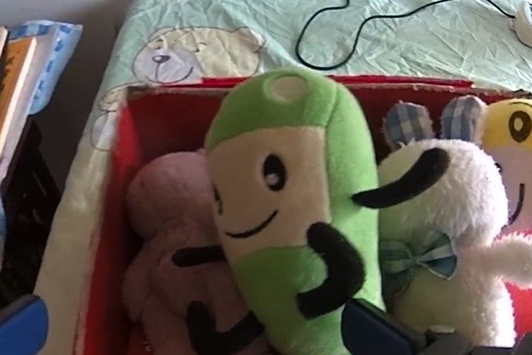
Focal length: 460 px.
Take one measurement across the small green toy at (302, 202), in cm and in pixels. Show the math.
True span ≈ 11.9 cm
Endpoints: (236, 350), (352, 94)
Span in the image = √((352 - 236)² + (350 - 94)²) = 281 px
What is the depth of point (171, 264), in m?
0.232
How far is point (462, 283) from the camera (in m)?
0.174
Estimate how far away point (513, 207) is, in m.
0.208
